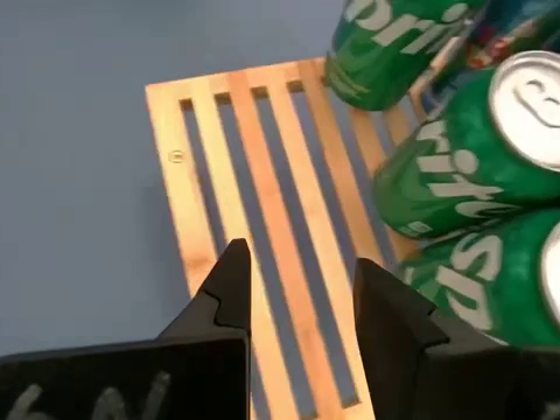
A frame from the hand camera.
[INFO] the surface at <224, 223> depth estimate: 24.6 centimetres
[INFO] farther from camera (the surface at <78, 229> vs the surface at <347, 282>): The surface at <78, 229>
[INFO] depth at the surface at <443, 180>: 17.3 centimetres
